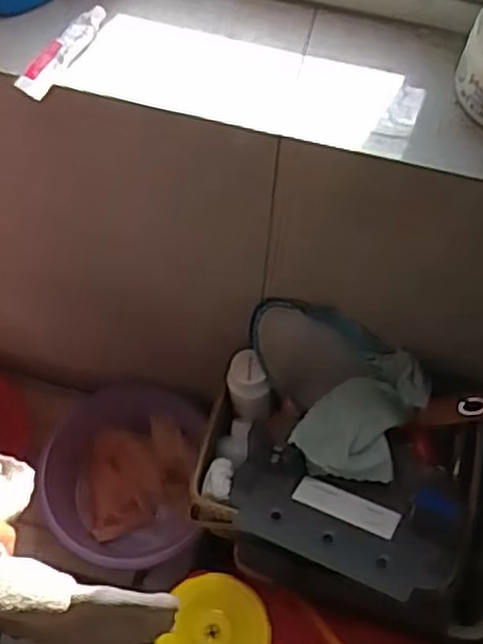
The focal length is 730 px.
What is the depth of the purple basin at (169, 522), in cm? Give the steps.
Endpoints: (120, 385), (121, 571)
Physical size ≈ 26.5 cm
Apparent size = √((121 - 120)² + (571 - 385)²) = 186 px
Distance = focal length · physical size / apparent size = 730 · 26.5 / 186 = 104.0 cm
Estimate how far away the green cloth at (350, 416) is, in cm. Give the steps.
Endpoints: (311, 473), (429, 383)
Physical size ≈ 16.0 cm
Apparent size = √((429 - 311)² + (473 - 383)²) = 148 px
Distance = focal length · physical size / apparent size = 730 · 16.0 / 148 = 78.9 cm
